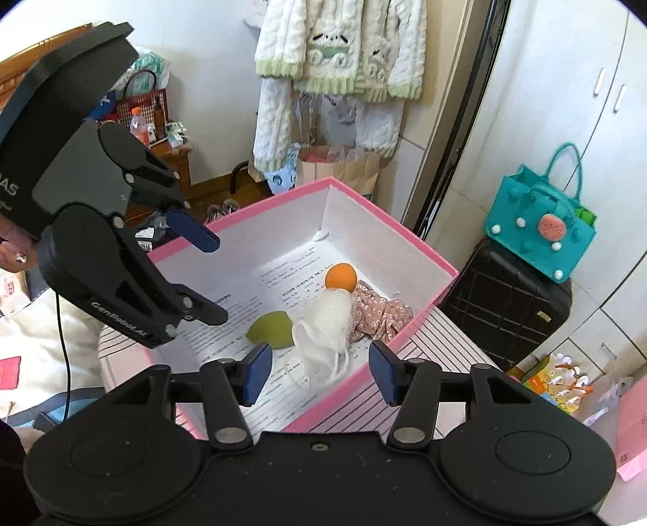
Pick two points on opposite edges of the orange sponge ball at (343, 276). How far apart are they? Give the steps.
Real span ≈ 4.0 cm
Edges: (326, 274), (357, 279)
Apparent span = sqrt((357 - 326)^2 + (279 - 274)^2) = 31 px
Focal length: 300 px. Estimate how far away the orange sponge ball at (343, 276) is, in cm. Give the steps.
Depth = focal length * real span / apparent span = 300 * 4.0 / 31 = 38.7 cm
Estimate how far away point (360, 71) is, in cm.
75.0
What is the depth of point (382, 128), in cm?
104.7
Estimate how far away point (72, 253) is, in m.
0.096
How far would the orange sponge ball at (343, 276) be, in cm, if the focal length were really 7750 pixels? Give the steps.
Depth = focal length * real span / apparent span = 7750 * 4.0 / 31 = 1000.0 cm
